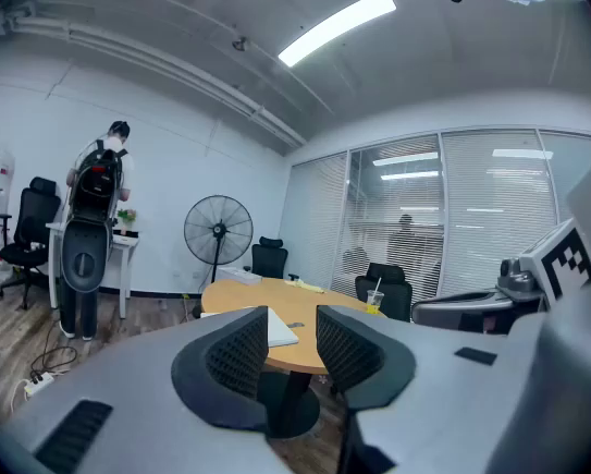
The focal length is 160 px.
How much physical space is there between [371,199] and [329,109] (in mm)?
1489

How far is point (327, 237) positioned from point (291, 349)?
165.3cm

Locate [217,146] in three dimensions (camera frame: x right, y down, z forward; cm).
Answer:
(-114.1, -130.2, 204.2)

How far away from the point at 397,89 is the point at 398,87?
0.05m

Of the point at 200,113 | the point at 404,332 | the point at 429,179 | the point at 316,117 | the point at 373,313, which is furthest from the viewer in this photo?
the point at 316,117

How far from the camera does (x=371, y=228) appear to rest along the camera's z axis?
165.2cm

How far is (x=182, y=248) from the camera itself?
73.88 inches

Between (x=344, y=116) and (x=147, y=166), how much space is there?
277.4cm

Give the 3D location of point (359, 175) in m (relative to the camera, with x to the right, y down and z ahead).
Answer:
(0.775, -0.727, 1.820)

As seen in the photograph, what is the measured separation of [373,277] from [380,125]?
5.884ft

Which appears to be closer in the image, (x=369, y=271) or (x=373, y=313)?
(x=373, y=313)

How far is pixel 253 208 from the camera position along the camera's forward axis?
251.1cm

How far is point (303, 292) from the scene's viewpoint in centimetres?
108.8

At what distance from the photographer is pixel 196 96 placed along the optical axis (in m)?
1.68

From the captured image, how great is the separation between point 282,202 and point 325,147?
1133 mm

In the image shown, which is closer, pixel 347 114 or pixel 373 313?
pixel 373 313

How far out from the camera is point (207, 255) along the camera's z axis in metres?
1.81

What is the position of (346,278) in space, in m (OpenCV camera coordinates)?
(0.566, 0.463, 1.764)

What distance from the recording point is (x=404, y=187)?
144.9 centimetres

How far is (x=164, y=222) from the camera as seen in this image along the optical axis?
1.71m

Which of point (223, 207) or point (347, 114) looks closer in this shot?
point (223, 207)

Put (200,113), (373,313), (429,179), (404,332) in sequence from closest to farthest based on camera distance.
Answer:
1. (404,332)
2. (373,313)
3. (429,179)
4. (200,113)

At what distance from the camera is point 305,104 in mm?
2393
